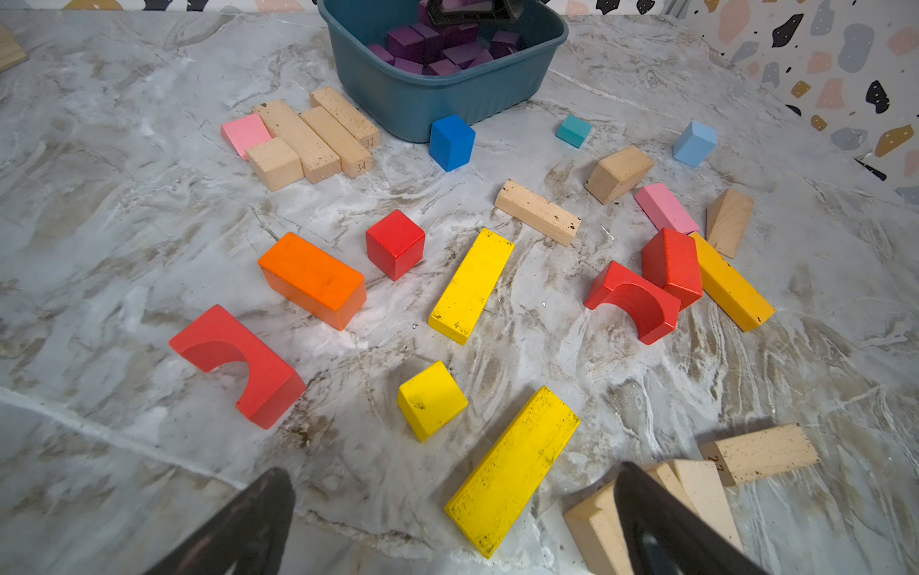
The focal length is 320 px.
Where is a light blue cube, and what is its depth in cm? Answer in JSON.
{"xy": [697, 142], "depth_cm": 36.0}
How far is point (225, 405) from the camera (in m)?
0.176
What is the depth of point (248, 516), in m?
0.074
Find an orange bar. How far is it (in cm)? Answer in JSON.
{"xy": [304, 274], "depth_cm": 19.0}
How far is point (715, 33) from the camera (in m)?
0.604
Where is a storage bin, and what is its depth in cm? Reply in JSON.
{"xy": [407, 100], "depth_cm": 26.4}
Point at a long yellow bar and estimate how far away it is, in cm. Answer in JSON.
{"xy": [486, 506], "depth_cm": 16.3}
